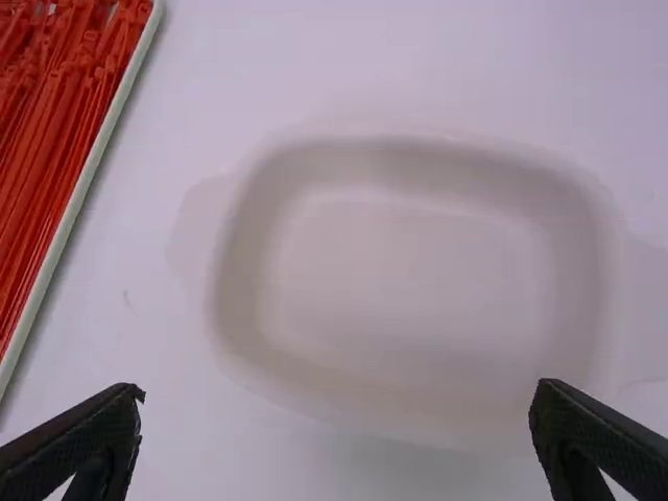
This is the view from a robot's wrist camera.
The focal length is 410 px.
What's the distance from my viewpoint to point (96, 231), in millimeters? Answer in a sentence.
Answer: Point (96, 231) sits 271 mm from the camera.
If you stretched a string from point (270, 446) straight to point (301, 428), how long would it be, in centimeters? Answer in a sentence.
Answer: From point (270, 446) to point (301, 428) it is 1.9 cm.
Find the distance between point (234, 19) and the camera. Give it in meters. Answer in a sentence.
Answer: The distance between the lens and point (234, 19) is 0.308 m.
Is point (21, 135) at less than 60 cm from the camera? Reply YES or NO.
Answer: YES
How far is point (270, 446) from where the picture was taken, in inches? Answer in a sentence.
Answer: The camera is separated from point (270, 446) by 8.5 in.
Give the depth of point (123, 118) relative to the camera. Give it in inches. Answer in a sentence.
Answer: Point (123, 118) is at a depth of 11.6 in.
